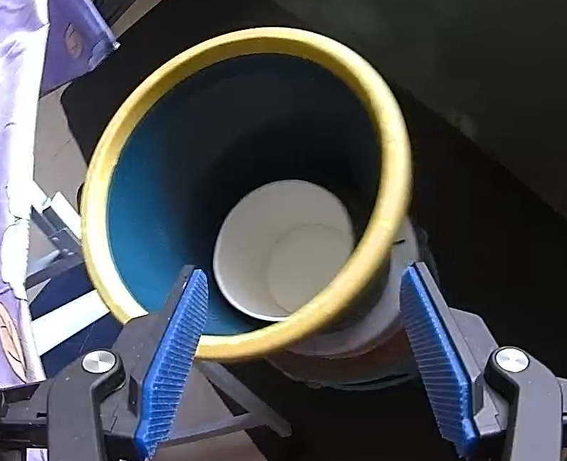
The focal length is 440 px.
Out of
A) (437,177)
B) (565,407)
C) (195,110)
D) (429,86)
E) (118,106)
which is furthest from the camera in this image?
(118,106)

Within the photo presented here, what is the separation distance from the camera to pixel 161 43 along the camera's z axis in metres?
1.31

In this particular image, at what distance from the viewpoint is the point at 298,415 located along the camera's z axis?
837 millimetres

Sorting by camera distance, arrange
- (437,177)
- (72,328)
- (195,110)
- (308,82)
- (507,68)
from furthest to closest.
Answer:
(437,177) > (507,68) > (72,328) > (195,110) > (308,82)

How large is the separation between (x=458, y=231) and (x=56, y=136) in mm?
1293

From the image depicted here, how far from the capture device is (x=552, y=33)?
386 mm

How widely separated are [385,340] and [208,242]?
0.24m

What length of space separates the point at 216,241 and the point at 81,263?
219 millimetres

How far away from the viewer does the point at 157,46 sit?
1.31m

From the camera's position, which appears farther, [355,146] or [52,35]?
[52,35]

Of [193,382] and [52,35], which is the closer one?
[52,35]

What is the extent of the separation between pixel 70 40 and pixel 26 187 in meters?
0.34

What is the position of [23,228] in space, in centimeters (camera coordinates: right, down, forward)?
(-17.0, 0.4, 25.3)

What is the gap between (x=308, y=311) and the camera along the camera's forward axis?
0.747 ft

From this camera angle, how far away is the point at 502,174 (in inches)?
31.76

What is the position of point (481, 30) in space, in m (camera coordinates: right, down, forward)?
(0.265, -0.260, 0.500)

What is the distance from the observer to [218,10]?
4.101ft

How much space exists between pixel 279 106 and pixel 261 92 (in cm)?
1.9

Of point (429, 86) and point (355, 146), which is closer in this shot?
point (355, 146)

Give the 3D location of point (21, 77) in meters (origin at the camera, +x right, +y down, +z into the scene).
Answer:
(-0.228, -0.123, 0.313)

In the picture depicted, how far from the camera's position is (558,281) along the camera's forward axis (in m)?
0.71

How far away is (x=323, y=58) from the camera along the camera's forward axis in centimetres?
28.0

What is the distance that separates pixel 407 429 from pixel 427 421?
39 millimetres
